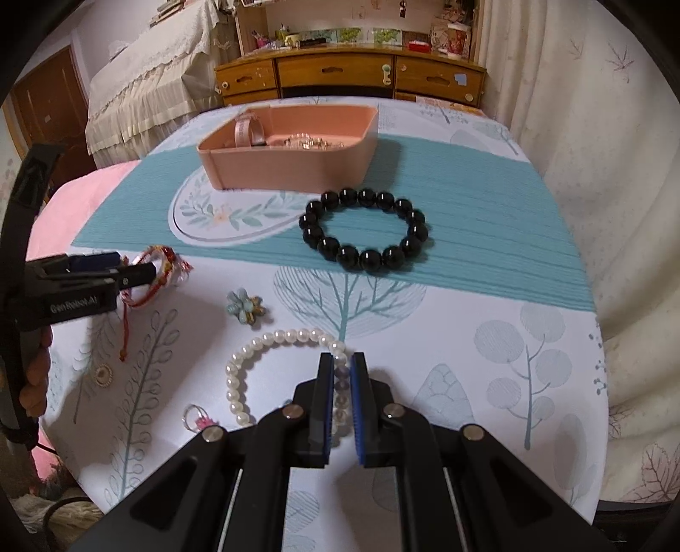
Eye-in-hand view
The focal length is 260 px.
[request] Compute the depth of pixel x=538, y=423 in camera coordinates. Use cm. A rough figure will do.
[reply] Maybe 11 cm.
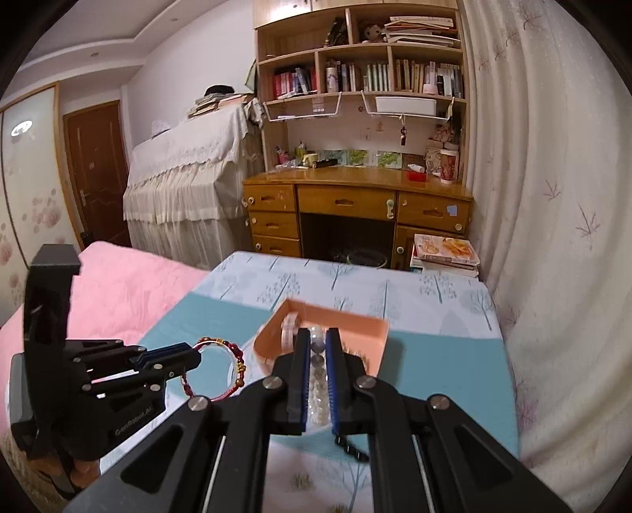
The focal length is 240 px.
[request] Compute the depth of pixel x=446, y=376 in camera coordinates. Use cm. A rough figure will do.
[reply] Maybe 30 cm.
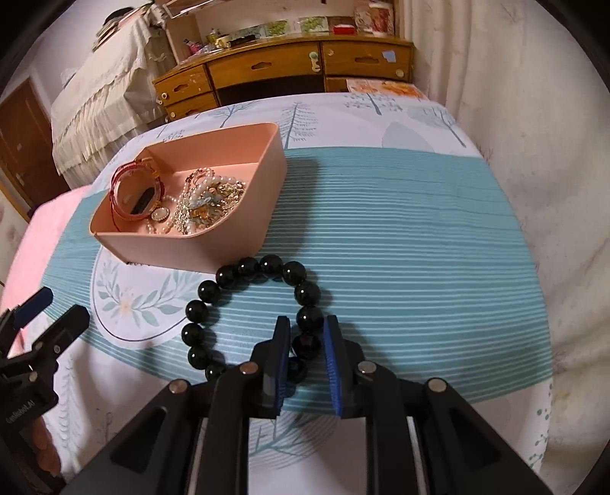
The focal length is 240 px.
[request] Compute the depth of pixel x=368, y=341 in camera coordinates. Use cm. A rough figure will do.
[reply] Maybe 12 cm.
